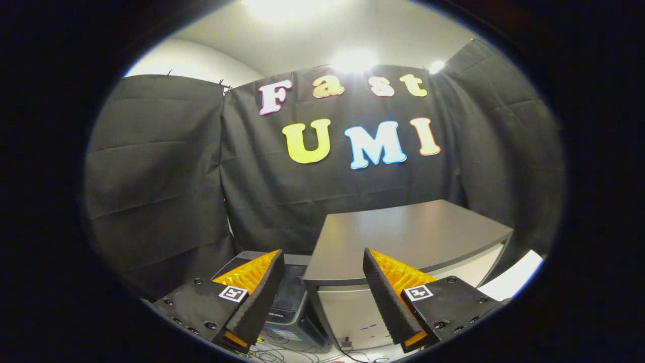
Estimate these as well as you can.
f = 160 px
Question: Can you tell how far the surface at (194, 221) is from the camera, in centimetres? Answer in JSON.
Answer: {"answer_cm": 67.8}

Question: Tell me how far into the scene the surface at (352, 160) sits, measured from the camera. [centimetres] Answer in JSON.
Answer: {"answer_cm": 95.5}

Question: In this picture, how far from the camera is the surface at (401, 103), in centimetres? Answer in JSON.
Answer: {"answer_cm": 88.5}

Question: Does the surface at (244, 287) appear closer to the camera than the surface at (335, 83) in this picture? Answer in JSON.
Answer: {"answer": true}

